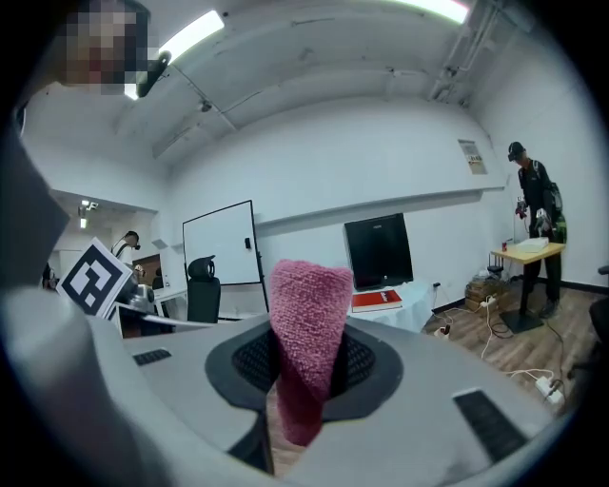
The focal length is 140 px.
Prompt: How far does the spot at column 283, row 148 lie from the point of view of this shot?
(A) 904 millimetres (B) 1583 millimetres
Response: (B)

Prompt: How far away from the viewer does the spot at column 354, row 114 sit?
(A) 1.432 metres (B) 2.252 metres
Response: (A)

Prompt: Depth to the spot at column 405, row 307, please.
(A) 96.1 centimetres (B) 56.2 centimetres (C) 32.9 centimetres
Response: (B)

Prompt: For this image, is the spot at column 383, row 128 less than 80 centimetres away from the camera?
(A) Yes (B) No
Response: (B)

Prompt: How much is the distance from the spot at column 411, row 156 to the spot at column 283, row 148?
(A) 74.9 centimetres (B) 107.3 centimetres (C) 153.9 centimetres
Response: (C)

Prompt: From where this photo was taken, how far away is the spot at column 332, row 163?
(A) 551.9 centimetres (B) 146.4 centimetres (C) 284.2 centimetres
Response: (B)

